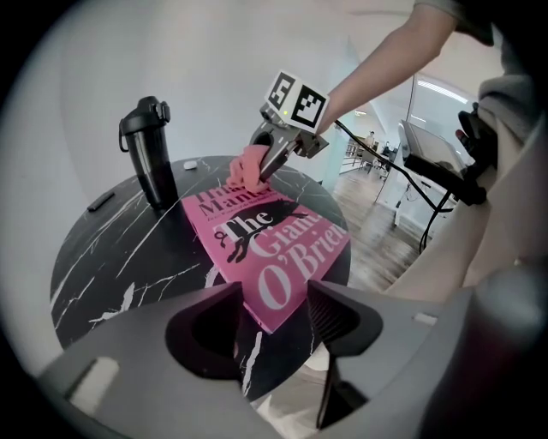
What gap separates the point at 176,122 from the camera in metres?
0.514

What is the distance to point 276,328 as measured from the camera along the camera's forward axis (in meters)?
0.083

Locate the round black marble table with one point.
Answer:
(120, 256)

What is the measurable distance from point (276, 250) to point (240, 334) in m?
0.093

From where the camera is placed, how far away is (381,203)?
1737 mm

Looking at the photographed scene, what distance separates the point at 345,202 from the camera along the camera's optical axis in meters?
1.640

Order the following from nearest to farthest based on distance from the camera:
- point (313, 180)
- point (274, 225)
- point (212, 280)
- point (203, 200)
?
point (212, 280), point (274, 225), point (203, 200), point (313, 180)

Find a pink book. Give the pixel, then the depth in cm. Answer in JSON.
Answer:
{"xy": [270, 242], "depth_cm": 15.2}

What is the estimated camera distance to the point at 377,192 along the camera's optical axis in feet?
6.841

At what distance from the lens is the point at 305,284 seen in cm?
11.5

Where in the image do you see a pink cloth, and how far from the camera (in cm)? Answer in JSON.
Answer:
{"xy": [250, 164], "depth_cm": 21.5}

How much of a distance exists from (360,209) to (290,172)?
157.4 centimetres

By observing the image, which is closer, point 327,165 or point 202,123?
point 202,123

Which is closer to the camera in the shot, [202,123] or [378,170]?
[202,123]

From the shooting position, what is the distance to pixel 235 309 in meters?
0.075

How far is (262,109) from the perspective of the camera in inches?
7.30

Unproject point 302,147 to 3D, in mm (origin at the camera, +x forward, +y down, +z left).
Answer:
(227, -140, -55)

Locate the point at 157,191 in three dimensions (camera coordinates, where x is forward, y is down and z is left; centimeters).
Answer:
(20.9, -5.7, 23.6)

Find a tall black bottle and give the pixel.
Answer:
(151, 149)

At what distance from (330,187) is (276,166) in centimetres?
198.1

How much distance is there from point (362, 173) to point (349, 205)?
84.26 inches
